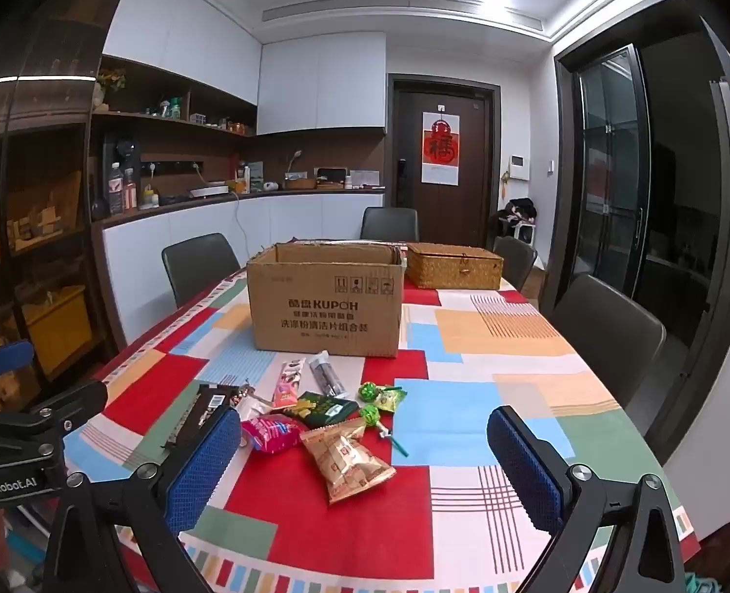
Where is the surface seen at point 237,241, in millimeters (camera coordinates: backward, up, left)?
(-1802, 364, 819)

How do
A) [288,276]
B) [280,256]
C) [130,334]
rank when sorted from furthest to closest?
1. [130,334]
2. [280,256]
3. [288,276]

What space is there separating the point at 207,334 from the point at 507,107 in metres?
2.79

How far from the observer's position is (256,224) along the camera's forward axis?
2.05 metres

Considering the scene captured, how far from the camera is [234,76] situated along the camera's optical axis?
1.58 meters

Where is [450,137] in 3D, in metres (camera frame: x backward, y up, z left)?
(-2.372, 1.445, -0.767)

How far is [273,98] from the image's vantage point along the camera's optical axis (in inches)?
76.73

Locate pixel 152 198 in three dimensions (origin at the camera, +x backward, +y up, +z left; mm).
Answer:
(-1302, 568, 1173)

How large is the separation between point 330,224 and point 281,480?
216.1cm

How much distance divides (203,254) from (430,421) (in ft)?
3.54

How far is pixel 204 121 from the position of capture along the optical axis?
1677 mm

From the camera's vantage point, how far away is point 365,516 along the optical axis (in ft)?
0.70

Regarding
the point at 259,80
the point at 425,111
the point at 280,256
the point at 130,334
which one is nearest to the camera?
the point at 280,256

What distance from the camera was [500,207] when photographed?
2364 mm

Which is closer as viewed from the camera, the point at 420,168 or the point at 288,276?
the point at 288,276

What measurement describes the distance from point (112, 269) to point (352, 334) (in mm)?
1029

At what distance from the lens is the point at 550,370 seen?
42.5 centimetres

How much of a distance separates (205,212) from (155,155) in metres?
0.59

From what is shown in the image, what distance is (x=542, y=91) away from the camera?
1697 millimetres

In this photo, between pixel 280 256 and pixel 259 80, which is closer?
pixel 280 256

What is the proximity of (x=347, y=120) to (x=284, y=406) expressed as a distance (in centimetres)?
219.7

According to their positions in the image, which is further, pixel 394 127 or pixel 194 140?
pixel 394 127

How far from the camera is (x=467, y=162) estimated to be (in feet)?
7.97
